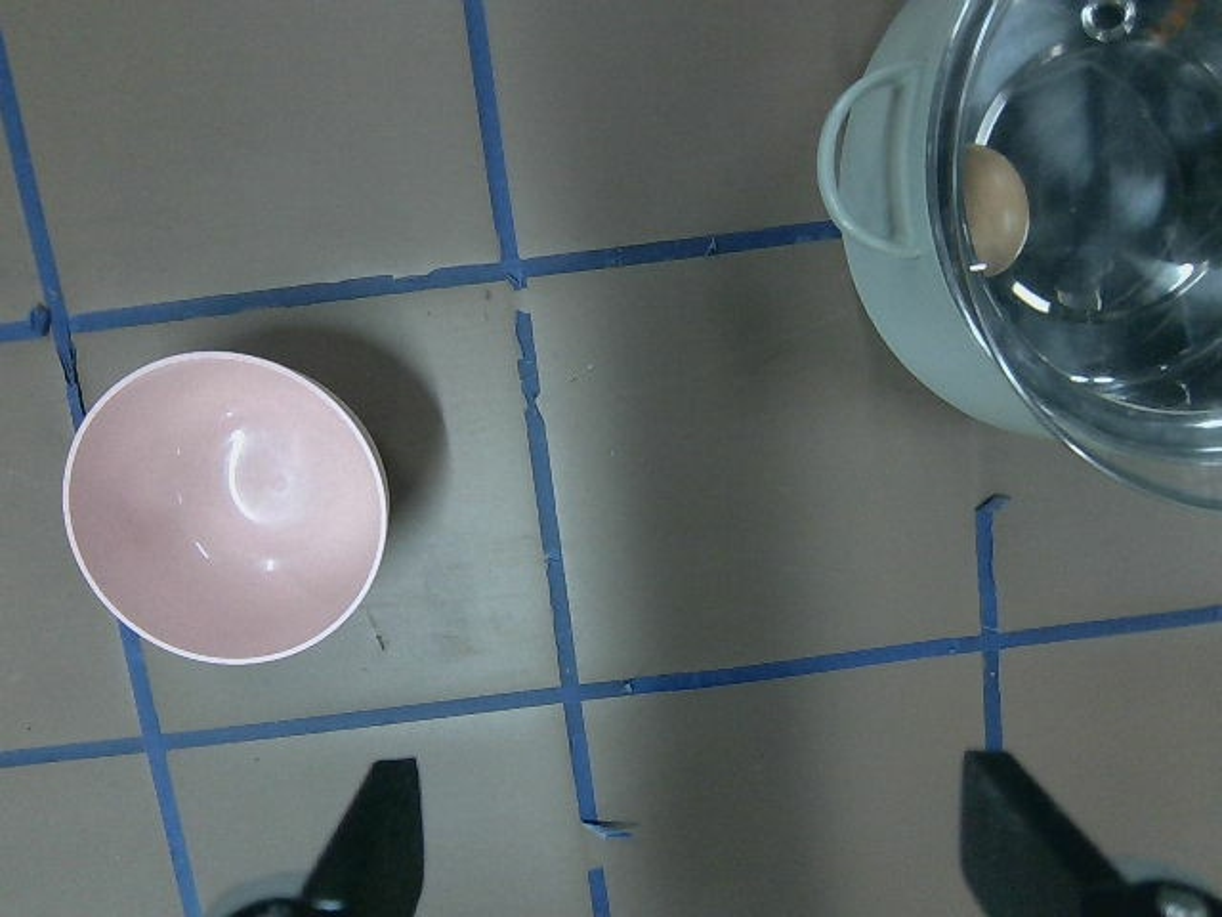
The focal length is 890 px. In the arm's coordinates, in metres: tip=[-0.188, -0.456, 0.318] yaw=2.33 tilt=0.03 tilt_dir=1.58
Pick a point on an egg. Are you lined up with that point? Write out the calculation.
Egg: at (995, 191)
Where the gripper would land: (629, 487)
Offset right in the picture ≈ 0.158 m
Offset up in the picture ≈ 0.139 m
Picture right, in the arm's axes = (cos(yaw), sin(yaw)) = (cos(2.33), sin(2.33)) = (-0.688, 0.725)
Picture up, in the arm's axes = (-sin(yaw), cos(yaw)) = (-0.725, -0.688)
Move = offset right × picture right + offset up × picture up = 0.158 × (-0.688, 0.725) + 0.139 × (-0.725, -0.688) = (-0.209, 0.019) m
Goal = tip + move = (-0.188, -0.456) + (-0.209, 0.019) = (-0.397, -0.437) m
Length of the move = √((-0.209)² + 0.019²) = 0.210 m
Lined up (within 0.02 m)? 0.210 ≥ 0.02, so no
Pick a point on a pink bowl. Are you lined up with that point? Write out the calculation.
Pink bowl: at (226, 507)
Where the gripper would land: (629, 487)
Offset right in the picture ≈ -0.214 m
Offset up in the picture ≈ -0.003 m
Picture right, in the arm's axes = (cos(yaw), sin(yaw)) = (cos(2.33), sin(2.33)) = (-0.688, 0.725)
Picture up, in the arm's axes = (-sin(yaw), cos(yaw)) = (-0.725, -0.688)
Move = offset right × picture right + offset up × picture up = -0.214 × (-0.688, 0.725) + (-0.003) × (-0.725, -0.688) = (0.149, -0.153) m
Goal = tip + move = (-0.188, -0.456) + (0.149, -0.153) = (-0.039, -0.609) m
Length of the move = √(0.149² + (-0.153)²) = 0.214 m
Lined up (within 0.02 m)? 0.214 ≥ 0.02, so no
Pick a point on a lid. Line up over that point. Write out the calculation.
Lid: at (1093, 94)
Where the gripper would land: (629, 487)
Offset right in the picture ≈ 0.220 m
Offset up in the picture ≈ 0.188 m
Picture right, in the arm's axes = (cos(yaw), sin(yaw)) = (cos(2.33), sin(2.33)) = (-0.688, 0.725)
Picture up, in the arm's axes = (-sin(yaw), cos(yaw)) = (-0.725, -0.688)
Move = offset right × picture right + offset up × picture up = 0.220 × (-0.688, 0.725) + 0.188 × (-0.725, -0.688) = (-0.288, 0.030) m
Goal = tip + move = (-0.188, -0.456) + (-0.288, 0.030) = (-0.476, -0.426) m
Length of the move = √((-0.288)² + 0.030²) = 0.290 m
Lined up already (within 0.02 m)? 0.290 ≥ 0.02, so no
